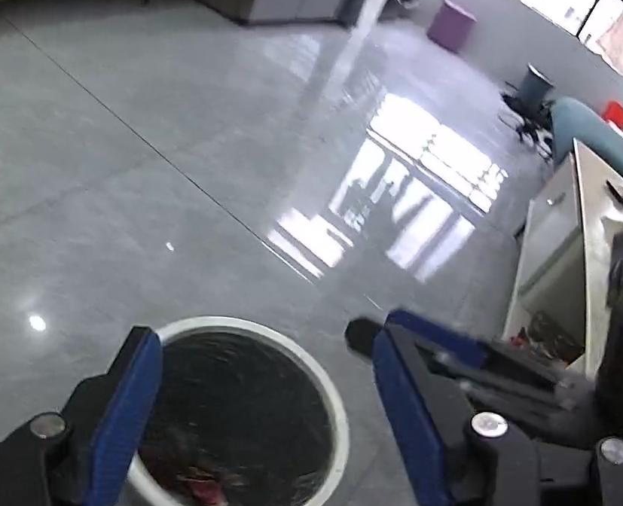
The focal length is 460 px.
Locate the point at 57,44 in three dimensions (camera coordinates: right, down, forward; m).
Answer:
(-0.821, -0.673, 1.232)

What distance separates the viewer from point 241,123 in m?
1.345

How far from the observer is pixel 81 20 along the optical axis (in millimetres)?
1403

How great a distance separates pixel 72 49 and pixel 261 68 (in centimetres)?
71.7

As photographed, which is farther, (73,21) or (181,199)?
(73,21)

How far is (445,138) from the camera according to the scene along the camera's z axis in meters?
1.971

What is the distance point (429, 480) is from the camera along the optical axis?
75 mm

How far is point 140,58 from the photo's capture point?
1372mm

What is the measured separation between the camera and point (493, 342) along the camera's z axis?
24.9 cm

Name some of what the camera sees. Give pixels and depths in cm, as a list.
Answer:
- round white trash bin [326, 400]: 51.4 cm
- white counter [592, 235]: 81.8 cm

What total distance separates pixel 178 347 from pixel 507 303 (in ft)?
3.586

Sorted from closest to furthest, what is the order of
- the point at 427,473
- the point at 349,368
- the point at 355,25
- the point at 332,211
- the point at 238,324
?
1. the point at 427,473
2. the point at 238,324
3. the point at 349,368
4. the point at 332,211
5. the point at 355,25

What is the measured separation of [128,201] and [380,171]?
844 mm

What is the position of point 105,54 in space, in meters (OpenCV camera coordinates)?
(-0.669, -0.645, 1.304)

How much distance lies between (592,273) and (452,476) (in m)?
0.787

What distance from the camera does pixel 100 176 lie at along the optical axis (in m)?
0.950

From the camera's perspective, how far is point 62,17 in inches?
53.74

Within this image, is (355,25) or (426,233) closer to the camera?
(426,233)
